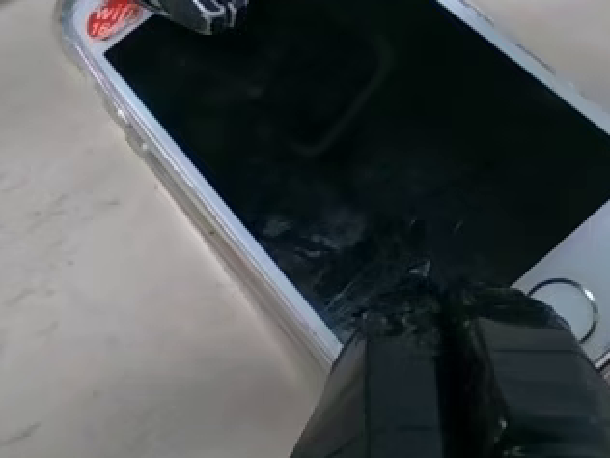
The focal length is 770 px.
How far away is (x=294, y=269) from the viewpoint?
11.5 centimetres

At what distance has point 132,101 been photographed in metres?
0.136

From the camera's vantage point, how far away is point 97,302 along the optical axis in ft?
0.390

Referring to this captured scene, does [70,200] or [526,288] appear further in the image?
[70,200]

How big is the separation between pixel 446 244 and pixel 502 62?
1.32 inches

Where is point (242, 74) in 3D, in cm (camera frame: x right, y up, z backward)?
(-1.0, 2.6, -13.2)

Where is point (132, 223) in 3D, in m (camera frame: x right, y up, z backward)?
(-0.027, 0.001, -0.125)

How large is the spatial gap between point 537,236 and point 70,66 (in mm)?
90

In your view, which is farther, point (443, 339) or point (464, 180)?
point (464, 180)

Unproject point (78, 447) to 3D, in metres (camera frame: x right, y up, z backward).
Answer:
(-0.031, -0.030, -0.107)

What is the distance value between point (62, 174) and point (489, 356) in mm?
88

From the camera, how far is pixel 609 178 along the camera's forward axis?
0.353 ft

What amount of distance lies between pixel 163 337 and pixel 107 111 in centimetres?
4.5

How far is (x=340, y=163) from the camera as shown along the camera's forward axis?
12.0 cm

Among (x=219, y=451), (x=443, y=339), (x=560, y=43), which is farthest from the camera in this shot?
(x=560, y=43)

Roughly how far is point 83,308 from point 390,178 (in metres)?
0.051

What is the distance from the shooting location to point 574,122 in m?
0.113

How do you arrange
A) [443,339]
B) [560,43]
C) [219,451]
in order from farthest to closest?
[560,43] → [219,451] → [443,339]

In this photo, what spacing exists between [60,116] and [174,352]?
5.2 centimetres

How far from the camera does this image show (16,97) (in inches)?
5.64

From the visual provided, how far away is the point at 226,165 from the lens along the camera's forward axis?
0.126 metres

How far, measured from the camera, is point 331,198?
118 mm

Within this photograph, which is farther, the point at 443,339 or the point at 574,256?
the point at 574,256
